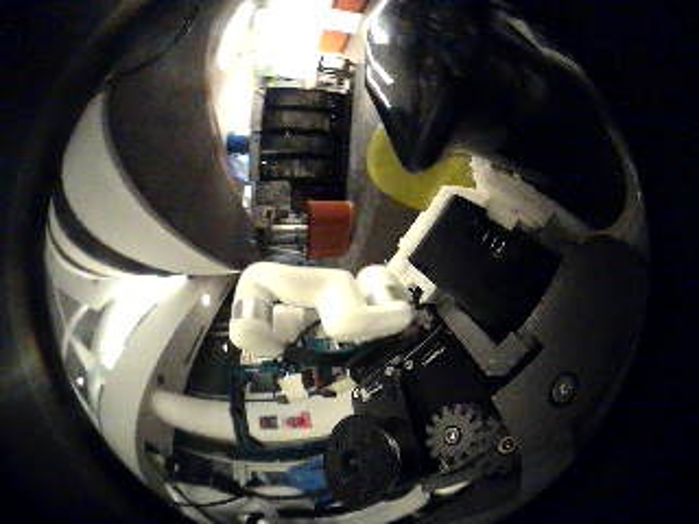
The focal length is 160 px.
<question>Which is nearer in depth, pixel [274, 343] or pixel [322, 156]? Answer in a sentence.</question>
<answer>Pixel [274, 343] is closer to the camera.</answer>
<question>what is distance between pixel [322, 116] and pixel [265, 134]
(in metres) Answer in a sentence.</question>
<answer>They're about 1.18 meters apart.</answer>
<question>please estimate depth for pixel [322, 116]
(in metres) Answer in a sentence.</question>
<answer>Its depth is about 2.68 meters.</answer>
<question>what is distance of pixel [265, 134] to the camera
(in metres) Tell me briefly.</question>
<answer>About 2.55 meters from the camera.</answer>
